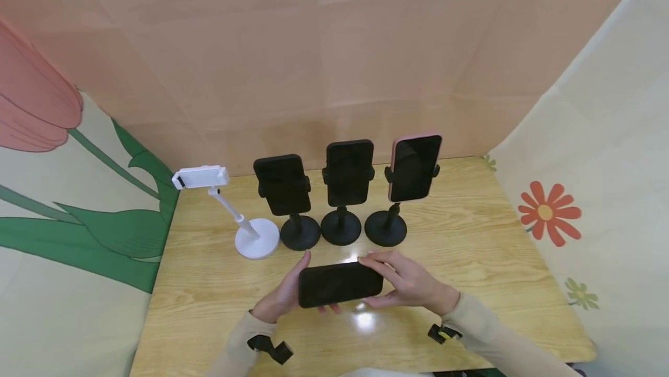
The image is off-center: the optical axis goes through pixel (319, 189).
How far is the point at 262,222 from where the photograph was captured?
0.701 metres

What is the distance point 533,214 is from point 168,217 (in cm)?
102.1

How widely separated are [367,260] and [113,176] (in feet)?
1.931

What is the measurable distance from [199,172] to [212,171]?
0.022 metres

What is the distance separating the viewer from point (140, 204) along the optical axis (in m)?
0.638

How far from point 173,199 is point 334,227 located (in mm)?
514

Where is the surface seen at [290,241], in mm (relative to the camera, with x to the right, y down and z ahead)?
(-80, 160, 693)

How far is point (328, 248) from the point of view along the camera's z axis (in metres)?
0.673

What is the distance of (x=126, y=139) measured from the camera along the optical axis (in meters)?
0.624

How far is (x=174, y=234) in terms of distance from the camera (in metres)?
0.728

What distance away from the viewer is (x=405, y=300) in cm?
39.6

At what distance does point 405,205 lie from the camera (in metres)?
0.747

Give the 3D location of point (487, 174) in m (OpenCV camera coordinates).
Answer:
(0.541, -0.052, 0.795)

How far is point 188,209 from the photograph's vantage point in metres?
0.772

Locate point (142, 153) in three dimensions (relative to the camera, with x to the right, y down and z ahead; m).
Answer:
(-0.475, -0.107, 0.669)

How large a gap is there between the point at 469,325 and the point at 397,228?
332 millimetres

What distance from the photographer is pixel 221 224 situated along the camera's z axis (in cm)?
73.8
